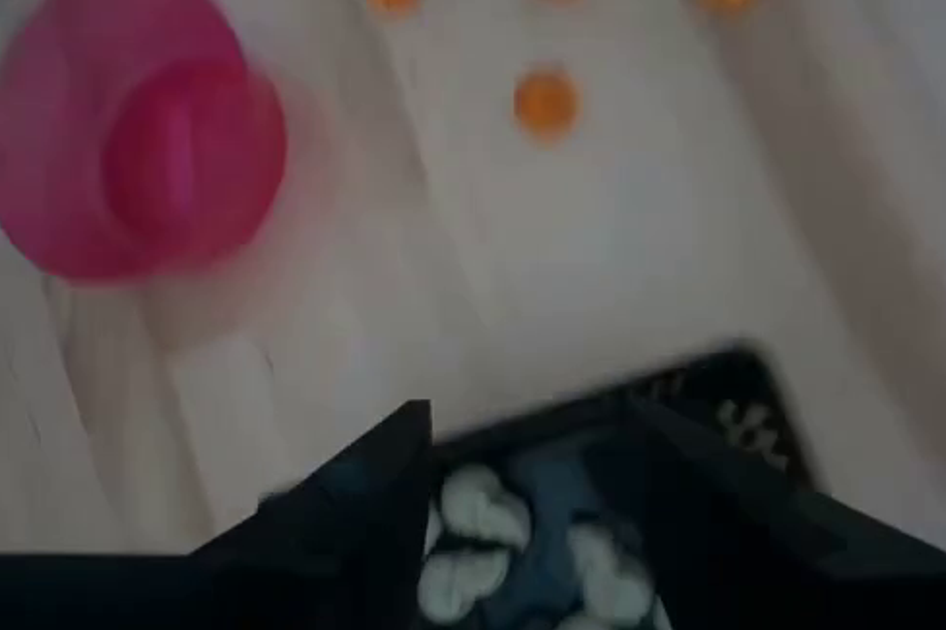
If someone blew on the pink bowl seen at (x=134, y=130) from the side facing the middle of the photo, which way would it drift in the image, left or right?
Left.
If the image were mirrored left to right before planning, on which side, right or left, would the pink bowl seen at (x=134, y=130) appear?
Right.
